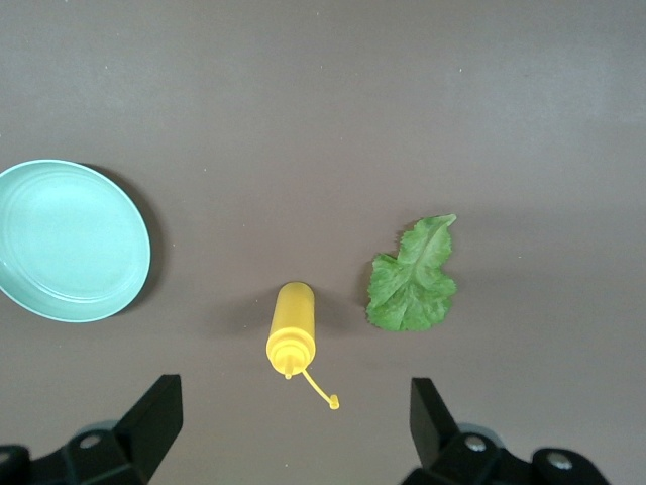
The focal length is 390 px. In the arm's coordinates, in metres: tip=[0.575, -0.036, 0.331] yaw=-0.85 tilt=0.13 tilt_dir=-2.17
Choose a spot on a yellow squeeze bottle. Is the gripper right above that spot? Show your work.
Yellow squeeze bottle: pixel (290, 344)
Where the gripper would land: (305, 229)
Error right in the image ≈ -0.015 m
Error up in the image ≈ -0.080 m
Image right, in the arm's axes = (cos(yaw), sin(yaw)) = (cos(-0.85), sin(-0.85)) = (0.660, -0.751)
Image up, in the arm's axes = (-sin(yaw), cos(yaw)) = (0.751, 0.660)
Move = error right · image right + error up · image up = -0.015 · (0.660, -0.751) + (-0.080) · (0.751, 0.660) = (-0.070, -0.042) m
New position = tip + move = (0.575, -0.036) + (-0.070, -0.042) = (0.505, -0.078) m
Distance to move = √((-0.070)² + (-0.042)²) = 0.082 m
Lined up (within 0.02 m)? 0.082 ≥ 0.02, so no
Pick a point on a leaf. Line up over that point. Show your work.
Leaf: pixel (411, 292)
Where the gripper would land: (305, 229)
Error right in the image ≈ 0.134 m
Error up in the image ≈ -0.083 m
Image right, in the arm's axes = (cos(yaw), sin(yaw)) = (cos(-0.85), sin(-0.85)) = (0.660, -0.751)
Image up, in the arm's axes = (-sin(yaw), cos(yaw)) = (0.751, 0.660)
Move = error right · image right + error up · image up = 0.134 · (0.660, -0.751) + (-0.083) · (0.751, 0.660) = (0.026, -0.155) m
New position = tip + move = (0.575, -0.036) + (0.026, -0.155) = (0.601, -0.191) m
Distance to move = √(0.026² + (-0.155)²) = 0.157 m
Already lined up (within 0.02 m)? 0.157 ≥ 0.02, so no
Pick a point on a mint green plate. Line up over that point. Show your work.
Mint green plate: pixel (75, 243)
Where the gripper would land: (305, 229)
Error right in the image ≈ -0.283 m
Error up in the image ≈ -0.011 m
Image right, in the arm's axes = (cos(yaw), sin(yaw)) = (cos(-0.85), sin(-0.85)) = (0.660, -0.751)
Image up, in the arm's axes = (-sin(yaw), cos(yaw)) = (0.751, 0.660)
Move = error right · image right + error up · image up = -0.283 · (0.660, -0.751) + (-0.011) · (0.751, 0.660) = (-0.195, 0.205) m
New position = tip + move = (0.575, -0.036) + (-0.195, 0.205) = (0.380, 0.169) m
Distance to move = √((-0.195)² + 0.205²) = 0.283 m
Already lined up (within 0.02 m)? 0.283 ≥ 0.02, so no
